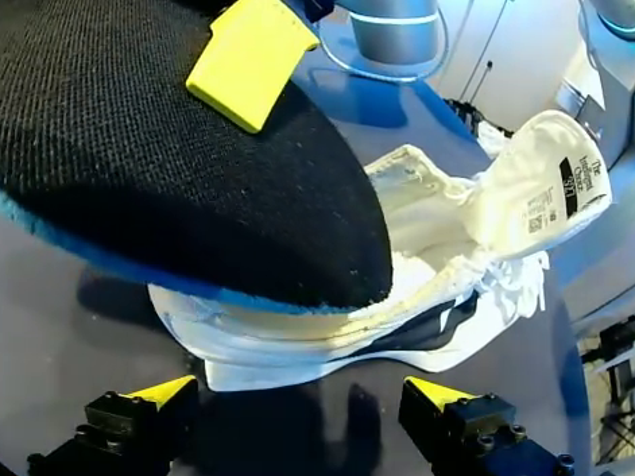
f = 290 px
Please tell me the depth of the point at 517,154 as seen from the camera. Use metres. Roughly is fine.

I'd estimate 0.12 m.

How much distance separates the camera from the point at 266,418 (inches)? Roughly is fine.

Roughly 6 in.

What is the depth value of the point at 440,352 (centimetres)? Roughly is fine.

16 cm, roughly.

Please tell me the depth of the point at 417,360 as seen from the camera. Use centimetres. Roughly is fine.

The depth is 17 cm.

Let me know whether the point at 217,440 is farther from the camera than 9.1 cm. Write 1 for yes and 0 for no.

1

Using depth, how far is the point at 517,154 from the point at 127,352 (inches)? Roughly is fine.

I get 11 in.

